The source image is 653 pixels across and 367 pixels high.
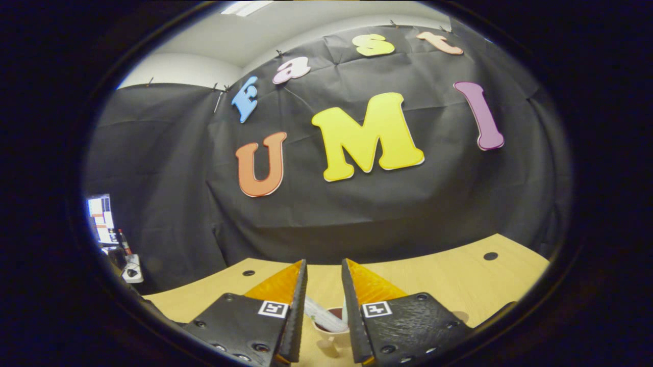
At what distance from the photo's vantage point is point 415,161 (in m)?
0.460

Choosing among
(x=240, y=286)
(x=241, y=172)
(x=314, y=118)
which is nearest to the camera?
(x=240, y=286)

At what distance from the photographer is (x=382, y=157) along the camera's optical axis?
0.506 metres

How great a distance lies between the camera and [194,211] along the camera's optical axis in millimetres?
767

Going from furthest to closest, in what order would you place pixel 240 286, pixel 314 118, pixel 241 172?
pixel 241 172
pixel 314 118
pixel 240 286

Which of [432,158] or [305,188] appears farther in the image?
[305,188]

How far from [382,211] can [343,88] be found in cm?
57.2

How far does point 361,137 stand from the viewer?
0.533 m

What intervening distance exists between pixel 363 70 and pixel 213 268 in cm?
151.2

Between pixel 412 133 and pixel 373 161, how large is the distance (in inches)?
6.91

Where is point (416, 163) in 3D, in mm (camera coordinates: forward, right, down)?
(459, 279, -89)

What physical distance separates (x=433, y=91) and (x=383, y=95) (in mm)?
208

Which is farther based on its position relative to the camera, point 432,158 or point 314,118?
point 314,118

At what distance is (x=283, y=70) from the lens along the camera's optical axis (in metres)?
0.720

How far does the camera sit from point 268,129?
2.365 ft

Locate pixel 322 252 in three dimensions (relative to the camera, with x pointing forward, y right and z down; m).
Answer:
(0.553, -0.021, 0.267)

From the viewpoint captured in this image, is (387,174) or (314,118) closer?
(387,174)

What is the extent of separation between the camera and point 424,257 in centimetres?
43.2

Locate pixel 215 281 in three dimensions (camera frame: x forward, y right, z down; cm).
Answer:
(41.3, -43.7, 41.2)

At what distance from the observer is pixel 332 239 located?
1.776 feet

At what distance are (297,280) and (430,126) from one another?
1.906ft

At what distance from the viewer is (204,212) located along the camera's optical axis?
82.4 centimetres

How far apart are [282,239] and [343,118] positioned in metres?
0.590
